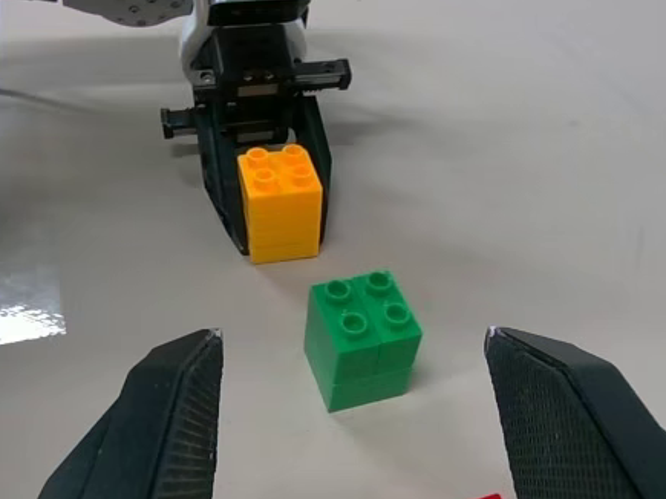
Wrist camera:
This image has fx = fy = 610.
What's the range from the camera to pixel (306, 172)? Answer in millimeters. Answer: It's about 249 millimeters away.
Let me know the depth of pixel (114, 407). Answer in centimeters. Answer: 7.1 centimeters or so.
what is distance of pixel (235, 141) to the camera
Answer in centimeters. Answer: 28.5 centimeters or so.
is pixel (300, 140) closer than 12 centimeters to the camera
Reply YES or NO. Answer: NO
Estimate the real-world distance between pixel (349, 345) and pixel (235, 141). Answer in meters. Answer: 0.134 meters or so.
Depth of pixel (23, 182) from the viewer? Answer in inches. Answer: It's about 11.4 inches away.
